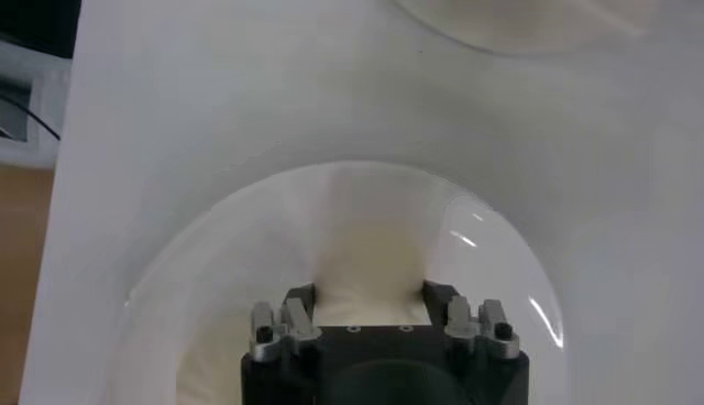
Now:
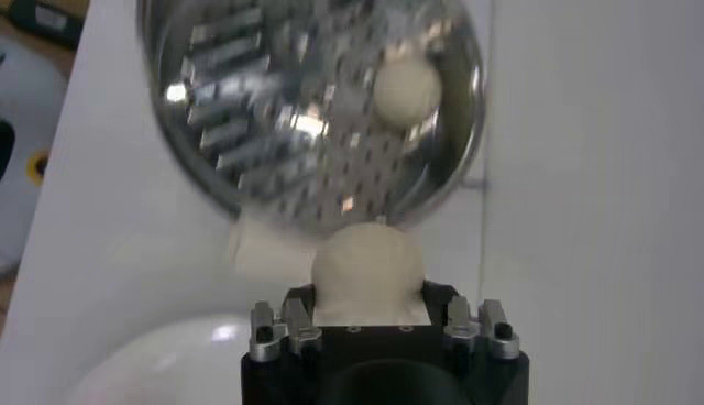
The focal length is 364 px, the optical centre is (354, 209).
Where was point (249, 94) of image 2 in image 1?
out of view
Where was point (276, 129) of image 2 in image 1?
out of view
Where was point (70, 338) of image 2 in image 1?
[155, 178]
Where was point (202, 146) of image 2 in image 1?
out of view
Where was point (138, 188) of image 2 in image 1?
out of view
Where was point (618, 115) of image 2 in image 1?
out of view
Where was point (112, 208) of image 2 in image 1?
out of view
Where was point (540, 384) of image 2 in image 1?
out of view
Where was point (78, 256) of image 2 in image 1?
[160, 44]
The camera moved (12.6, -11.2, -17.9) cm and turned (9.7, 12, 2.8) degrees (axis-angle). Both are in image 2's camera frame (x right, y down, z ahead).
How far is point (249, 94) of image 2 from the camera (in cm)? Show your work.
Match in image 1: out of view, so can't triangulate
Depth by eye ≈ 33.2 cm
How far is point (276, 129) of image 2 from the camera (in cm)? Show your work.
Match in image 1: out of view, so can't triangulate
Depth by eye ≈ 33.8 cm
